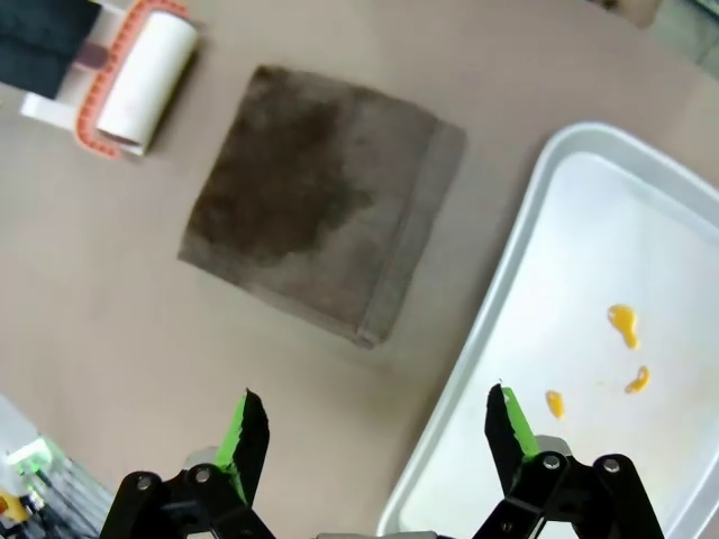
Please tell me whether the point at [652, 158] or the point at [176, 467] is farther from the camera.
The point at [176, 467].
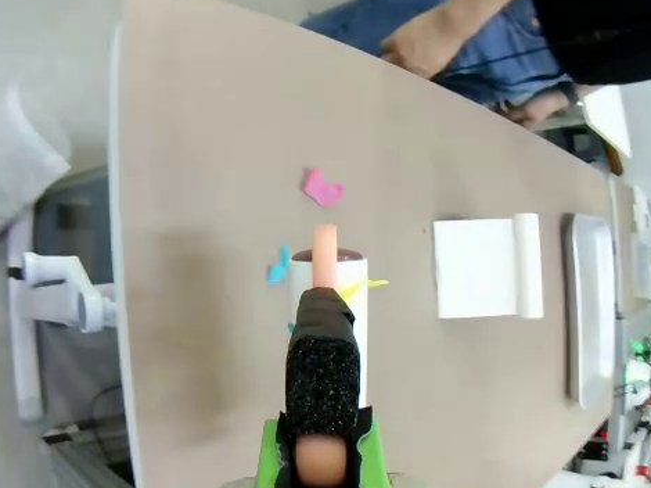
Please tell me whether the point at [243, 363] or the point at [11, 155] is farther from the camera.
The point at [11, 155].
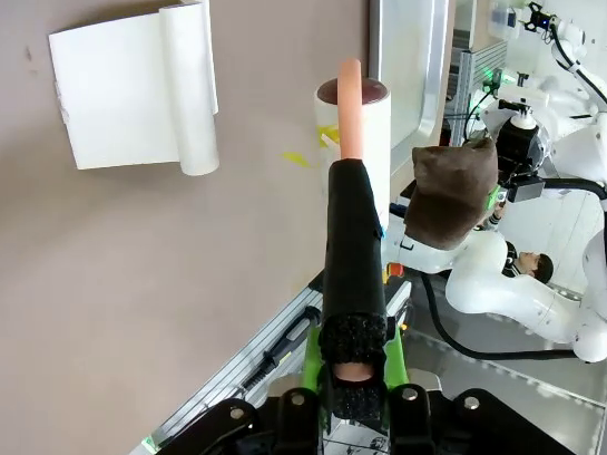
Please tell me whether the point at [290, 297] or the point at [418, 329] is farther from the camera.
The point at [418, 329].
